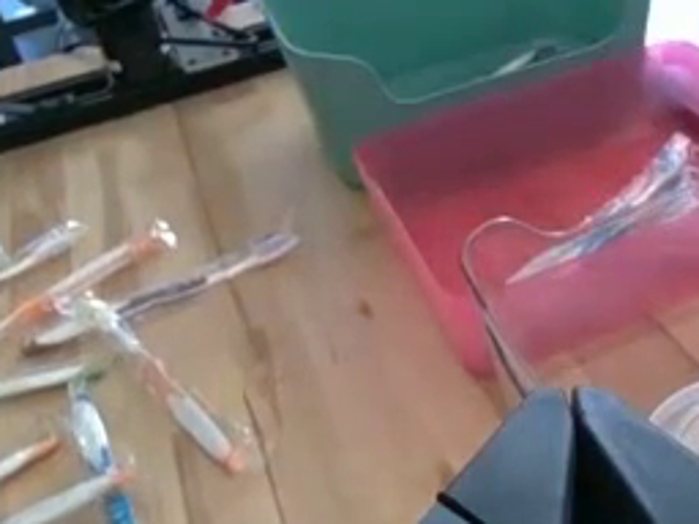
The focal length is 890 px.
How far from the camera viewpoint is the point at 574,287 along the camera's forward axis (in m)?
0.461

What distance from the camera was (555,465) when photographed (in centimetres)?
8.0

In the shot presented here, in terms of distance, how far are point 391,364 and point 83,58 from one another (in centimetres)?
56.3

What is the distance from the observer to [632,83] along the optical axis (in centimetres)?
61.5

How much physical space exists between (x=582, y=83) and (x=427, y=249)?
0.161 metres

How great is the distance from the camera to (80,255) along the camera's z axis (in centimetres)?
66.9

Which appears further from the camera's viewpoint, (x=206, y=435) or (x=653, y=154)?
(x=653, y=154)

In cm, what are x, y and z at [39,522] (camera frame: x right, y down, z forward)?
(-15.1, 12.9, 46.8)

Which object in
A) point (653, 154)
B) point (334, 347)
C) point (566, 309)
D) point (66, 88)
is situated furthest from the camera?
point (66, 88)

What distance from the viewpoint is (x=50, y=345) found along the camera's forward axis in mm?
593

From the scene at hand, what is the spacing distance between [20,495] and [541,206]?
35.5 cm

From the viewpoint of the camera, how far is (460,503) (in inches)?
2.88

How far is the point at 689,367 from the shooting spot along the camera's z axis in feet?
1.494

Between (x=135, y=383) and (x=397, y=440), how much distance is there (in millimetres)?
171

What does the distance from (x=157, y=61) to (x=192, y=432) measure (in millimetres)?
437

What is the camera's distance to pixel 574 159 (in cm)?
62.5

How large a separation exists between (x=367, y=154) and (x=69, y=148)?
13.17 inches

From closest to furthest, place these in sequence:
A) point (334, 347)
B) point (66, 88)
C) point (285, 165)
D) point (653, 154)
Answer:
1. point (334, 347)
2. point (653, 154)
3. point (285, 165)
4. point (66, 88)

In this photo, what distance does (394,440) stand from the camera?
1.536 feet

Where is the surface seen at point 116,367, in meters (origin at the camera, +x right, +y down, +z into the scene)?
(-0.137, 0.063, 0.564)

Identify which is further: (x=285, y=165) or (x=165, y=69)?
(x=165, y=69)

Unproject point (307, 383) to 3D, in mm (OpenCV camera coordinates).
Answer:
(-22, 69, 516)
